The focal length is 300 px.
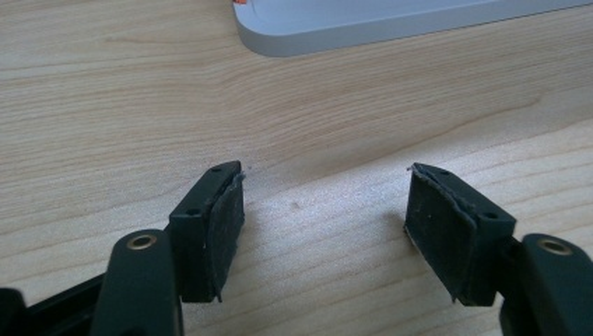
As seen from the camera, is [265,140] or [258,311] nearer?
[258,311]

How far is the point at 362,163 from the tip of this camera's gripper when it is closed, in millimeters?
20

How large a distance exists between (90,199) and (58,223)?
1.3cm

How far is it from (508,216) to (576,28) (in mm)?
166

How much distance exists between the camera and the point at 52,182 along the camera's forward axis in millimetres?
117

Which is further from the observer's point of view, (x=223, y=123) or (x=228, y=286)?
(x=223, y=123)

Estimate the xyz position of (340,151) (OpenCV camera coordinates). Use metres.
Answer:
(0.018, -0.007, 0.123)

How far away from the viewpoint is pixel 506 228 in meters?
0.064

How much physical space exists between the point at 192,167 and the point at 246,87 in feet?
0.152

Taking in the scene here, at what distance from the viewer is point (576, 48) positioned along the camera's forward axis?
0.154 metres

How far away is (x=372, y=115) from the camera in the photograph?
0.133 m

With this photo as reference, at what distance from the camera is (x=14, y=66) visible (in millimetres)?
148

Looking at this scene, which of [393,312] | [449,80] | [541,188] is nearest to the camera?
[393,312]

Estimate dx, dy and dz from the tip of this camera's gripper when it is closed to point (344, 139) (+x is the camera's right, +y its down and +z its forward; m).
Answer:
(0.010, -0.020, 0.013)

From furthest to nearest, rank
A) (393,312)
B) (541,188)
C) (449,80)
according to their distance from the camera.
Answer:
1. (449,80)
2. (541,188)
3. (393,312)

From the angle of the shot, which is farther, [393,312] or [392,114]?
[392,114]

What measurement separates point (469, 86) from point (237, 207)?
0.400 ft

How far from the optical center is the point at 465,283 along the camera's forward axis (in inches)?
2.68

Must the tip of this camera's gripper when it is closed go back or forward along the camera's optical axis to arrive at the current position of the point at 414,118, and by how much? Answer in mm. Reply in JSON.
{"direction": "forward", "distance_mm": 18}

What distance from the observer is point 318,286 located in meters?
0.098

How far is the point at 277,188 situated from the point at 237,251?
1.08 inches

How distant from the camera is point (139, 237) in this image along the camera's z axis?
65mm

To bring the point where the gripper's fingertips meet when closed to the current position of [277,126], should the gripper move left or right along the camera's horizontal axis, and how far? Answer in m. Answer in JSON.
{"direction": "left", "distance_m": 0.018}

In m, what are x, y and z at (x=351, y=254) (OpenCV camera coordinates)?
(0.019, 0.029, 0.103)

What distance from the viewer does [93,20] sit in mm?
166

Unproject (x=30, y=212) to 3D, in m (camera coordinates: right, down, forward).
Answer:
(-0.098, 0.016, 0.111)

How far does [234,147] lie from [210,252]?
0.206ft
